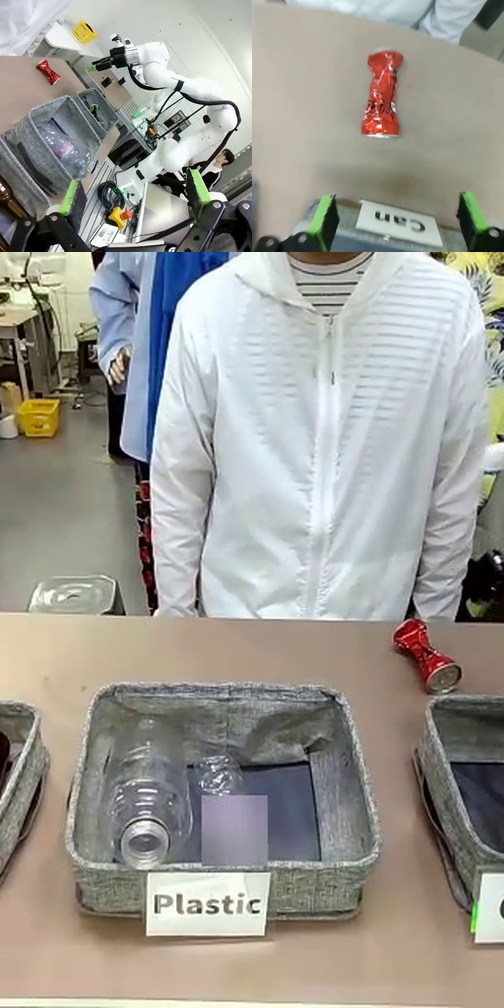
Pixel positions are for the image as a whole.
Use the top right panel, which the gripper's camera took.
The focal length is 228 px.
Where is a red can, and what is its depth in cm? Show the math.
Pixel: (382, 93)
Edges: (379, 137), (384, 50)
Span in the image = sqrt((384 - 379)**2 + (137 - 50)**2) = 87 px
Real span ~ 11.5 cm
Depth = focal length * real span / span in the image = 228 * 11.5 / 87 = 30.1 cm
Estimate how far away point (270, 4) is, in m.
0.335
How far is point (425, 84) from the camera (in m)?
0.343
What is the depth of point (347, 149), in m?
0.328
